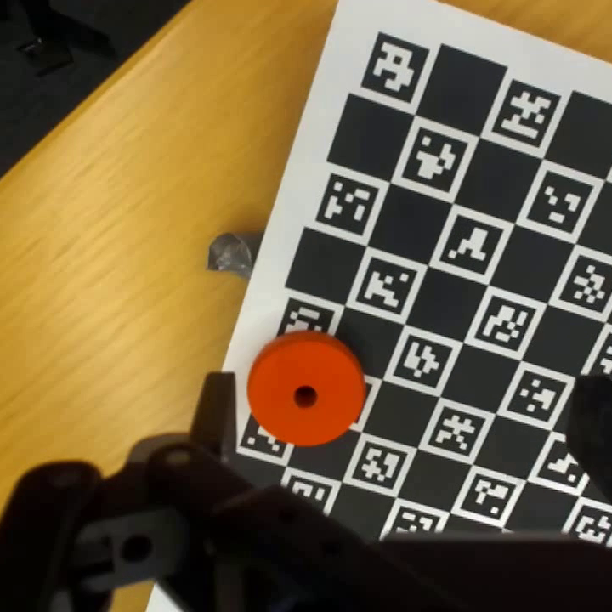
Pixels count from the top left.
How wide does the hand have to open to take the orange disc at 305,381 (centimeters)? Maybe 3.7 centimeters.
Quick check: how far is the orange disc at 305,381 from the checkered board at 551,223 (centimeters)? Roughly 8.8 centimeters.
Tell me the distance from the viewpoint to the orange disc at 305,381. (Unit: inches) That's 7.6 inches.
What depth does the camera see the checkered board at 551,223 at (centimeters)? 18.8 centimeters.
